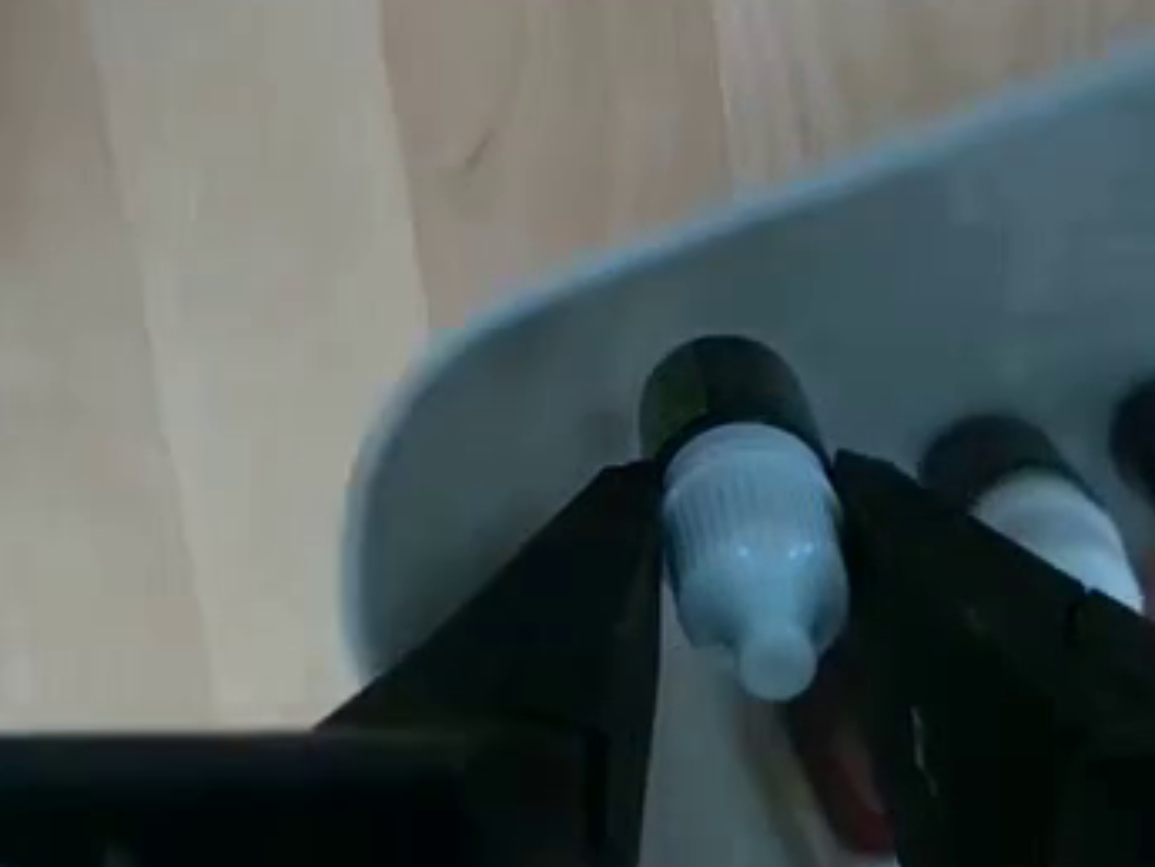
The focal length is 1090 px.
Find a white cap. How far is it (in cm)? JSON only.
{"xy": [748, 493], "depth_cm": 9.1}
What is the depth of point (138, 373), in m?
0.163
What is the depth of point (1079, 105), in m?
0.132
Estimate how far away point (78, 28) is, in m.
0.156
